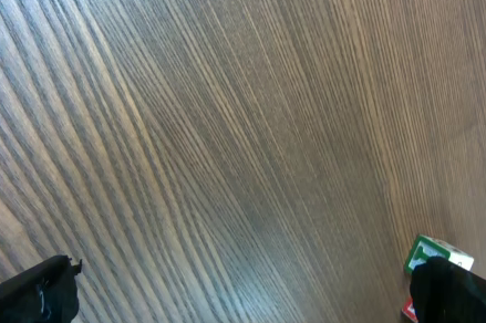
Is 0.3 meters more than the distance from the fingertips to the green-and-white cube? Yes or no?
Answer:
yes
